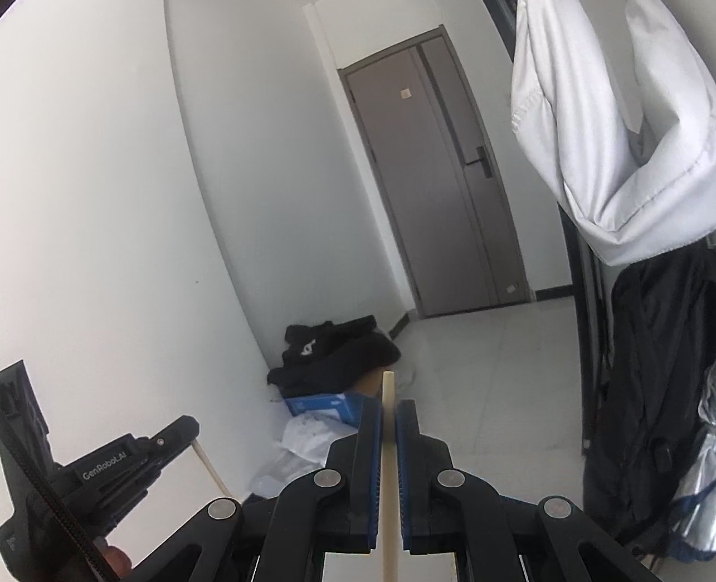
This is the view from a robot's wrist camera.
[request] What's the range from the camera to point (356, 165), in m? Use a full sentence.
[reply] From where the picture was taken, point (356, 165) is about 2.305 m away.
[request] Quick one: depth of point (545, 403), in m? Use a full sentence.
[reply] Point (545, 403) appears at a camera distance of 1.108 m.
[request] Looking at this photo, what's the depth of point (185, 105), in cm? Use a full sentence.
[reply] Looking through the camera, point (185, 105) is about 115.7 cm away.
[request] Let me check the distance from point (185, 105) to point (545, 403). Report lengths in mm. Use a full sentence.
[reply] The distance from point (185, 105) to point (545, 403) is 1876 mm.
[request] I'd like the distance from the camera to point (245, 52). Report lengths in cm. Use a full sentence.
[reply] From the lens, point (245, 52) is about 148.8 cm away.
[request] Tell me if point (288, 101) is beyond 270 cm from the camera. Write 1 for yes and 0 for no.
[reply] 0
